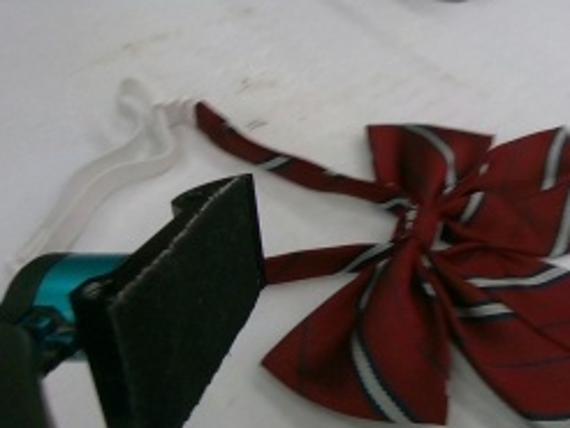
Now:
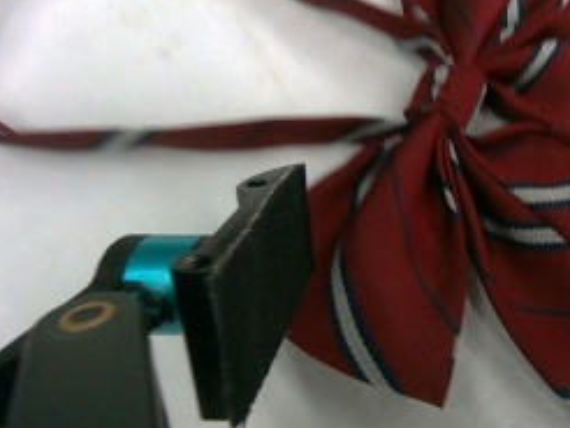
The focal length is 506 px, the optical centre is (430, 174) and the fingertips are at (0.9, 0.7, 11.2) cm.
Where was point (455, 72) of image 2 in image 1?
[421, 212]
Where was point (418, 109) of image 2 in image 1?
[398, 238]
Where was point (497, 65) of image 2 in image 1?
[447, 208]
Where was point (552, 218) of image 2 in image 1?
[501, 296]
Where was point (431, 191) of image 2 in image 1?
[414, 288]
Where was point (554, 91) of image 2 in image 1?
[487, 222]
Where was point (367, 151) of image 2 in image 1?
[363, 275]
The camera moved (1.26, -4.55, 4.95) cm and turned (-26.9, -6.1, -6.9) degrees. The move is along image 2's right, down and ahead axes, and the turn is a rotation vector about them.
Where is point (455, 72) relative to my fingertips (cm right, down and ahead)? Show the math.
Match in image 1: (421, 212)
Lens distortion: small
With the camera's turn undone = (421, 212) rotated by (26.9, 6.1, 6.9) degrees = (488, -35)
Disparity in y = -35 - 72 = -107 px
Pixels from centre = -35 - 174 = -209 px
Depth = (focal length * move down - pixels from centre * move ahead) / disparity = (506 * (-4.55) - (-209) * 4.95) / (-107) = (-2302.3 - (-1034.55)) / (-107) = -1267.75 / (-107) = 11.8 cm
Right of the camera = (x - centre x) * depth / focal length = (455 - 430) * 11.8 / 506 = 0.6 cm
Down from the camera = (y - centre y) * depth / focal length = (72 - 174) * 11.8 / 506 = -2.4 cm
Offset = (right, down, depth) - fingertips = (0.6, -2.4, 11.8) - (0.9, 0.7, 11.2) = (-0.3, -3.1, 0.6) cm
Would the fingertips close on that exact spot? no
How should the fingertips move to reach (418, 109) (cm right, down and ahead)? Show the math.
Match in image 1: (398, 238)
Lens distortion: small
With the camera's turn undone = (398, 238) rotated by (26.9, 6.1, 6.9) degrees = (460, -8)
Disparity in y = -8 - 109 = -117 px
Pixels from centre = -8 - 174 = -182 px
Depth = (focal length * move down - pixels from centre * move ahead) / disparity = (506 * (-4.55) - (-182) * 4.95) / (-117) = (-2302.3 - (-900.9)) / (-117) = -1401.4 / (-117) = 12.0 cm
Right of the camera = (x - centre x) * depth / focal length = (418 - 430) * 12.0 / 506 = -0.3 cm
Down from the camera = (y - centre y) * depth / focal length = (109 - 174) * 12.0 / 506 = -1.5 cm
Offset = (right, down, depth) - fingertips = (-0.3, -1.5, 12.0) - (0.9, 0.7, 11.2) = (-1.2, -2.2, 0.8) cm
Would the fingertips close on that exact spot? no
